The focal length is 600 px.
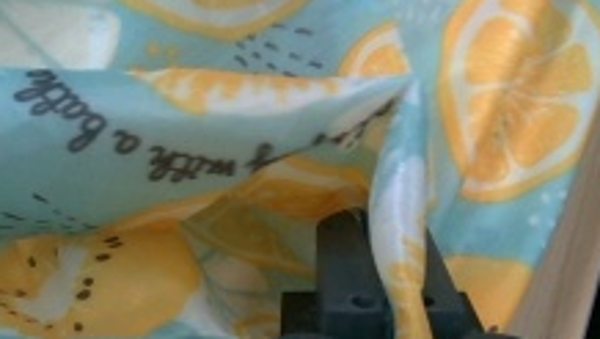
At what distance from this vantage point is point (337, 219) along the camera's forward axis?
0.349 feet

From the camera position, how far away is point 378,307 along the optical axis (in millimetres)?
79

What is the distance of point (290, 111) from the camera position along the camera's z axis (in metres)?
0.086

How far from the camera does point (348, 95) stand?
0.089 meters

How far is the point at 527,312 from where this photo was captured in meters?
0.165

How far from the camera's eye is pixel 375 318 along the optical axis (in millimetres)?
78

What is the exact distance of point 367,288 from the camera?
0.083 metres

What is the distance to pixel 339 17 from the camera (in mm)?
177

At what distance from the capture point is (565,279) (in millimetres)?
170
